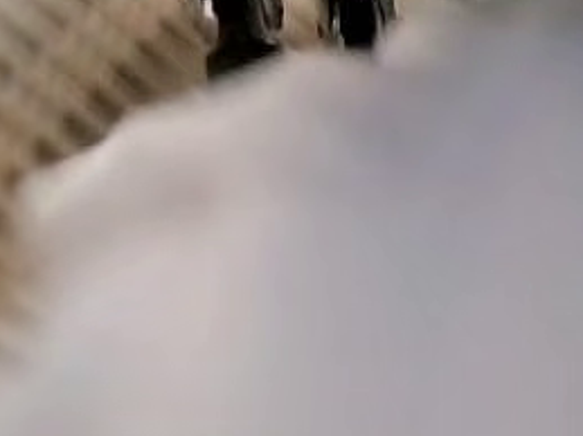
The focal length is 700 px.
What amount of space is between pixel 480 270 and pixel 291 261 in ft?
0.08

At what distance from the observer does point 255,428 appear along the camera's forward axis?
0.277ft

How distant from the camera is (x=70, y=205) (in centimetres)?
10.2

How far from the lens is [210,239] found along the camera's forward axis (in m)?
0.10

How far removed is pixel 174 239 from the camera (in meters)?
0.10

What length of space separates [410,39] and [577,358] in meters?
0.05

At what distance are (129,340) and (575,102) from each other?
6.9 cm

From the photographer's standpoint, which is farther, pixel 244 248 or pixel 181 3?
pixel 181 3

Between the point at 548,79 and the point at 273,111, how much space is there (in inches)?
1.56

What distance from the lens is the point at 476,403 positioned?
81 millimetres

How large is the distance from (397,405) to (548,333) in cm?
2.0

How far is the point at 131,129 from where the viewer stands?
0.10 metres

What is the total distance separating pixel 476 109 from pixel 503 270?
0.03 meters

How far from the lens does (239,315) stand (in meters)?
0.09

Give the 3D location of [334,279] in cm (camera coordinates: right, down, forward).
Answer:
(0.6, 0.8, 9.1)

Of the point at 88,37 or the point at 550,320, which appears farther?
the point at 88,37

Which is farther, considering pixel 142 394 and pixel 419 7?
pixel 419 7

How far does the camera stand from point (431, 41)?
10.4 cm

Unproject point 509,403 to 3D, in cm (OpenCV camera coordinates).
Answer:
(2.6, 2.2, 8.0)

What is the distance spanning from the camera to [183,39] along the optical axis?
14.7cm

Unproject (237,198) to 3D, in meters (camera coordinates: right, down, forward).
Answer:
(-0.007, -0.003, 0.099)
